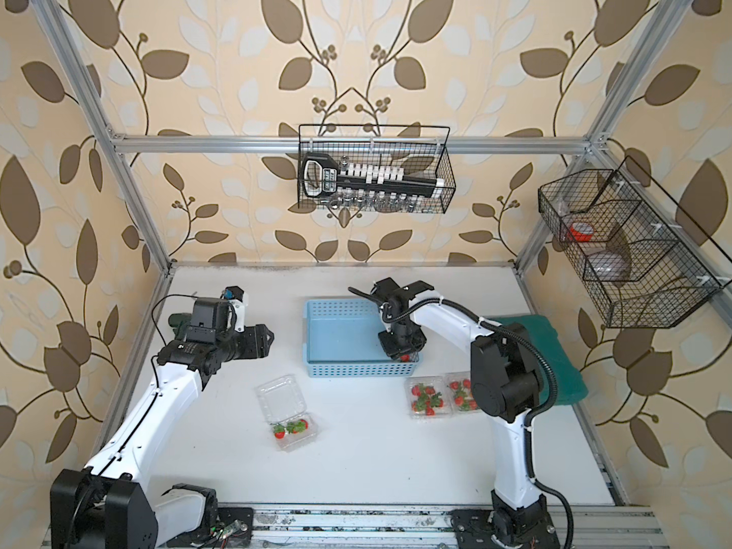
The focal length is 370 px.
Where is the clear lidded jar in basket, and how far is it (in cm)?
(597, 266), 73.6 cm
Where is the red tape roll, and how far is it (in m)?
(579, 232), 0.829 m
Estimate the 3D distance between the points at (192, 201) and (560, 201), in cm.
96.8
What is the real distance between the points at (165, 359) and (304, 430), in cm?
42.5
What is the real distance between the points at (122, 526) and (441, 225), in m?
1.069
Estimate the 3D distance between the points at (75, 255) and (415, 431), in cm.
88.6
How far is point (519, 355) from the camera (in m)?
0.574
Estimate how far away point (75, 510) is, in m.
0.401
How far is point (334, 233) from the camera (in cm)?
117.9
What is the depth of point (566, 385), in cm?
91.0
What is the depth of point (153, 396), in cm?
50.7
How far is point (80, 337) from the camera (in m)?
0.889
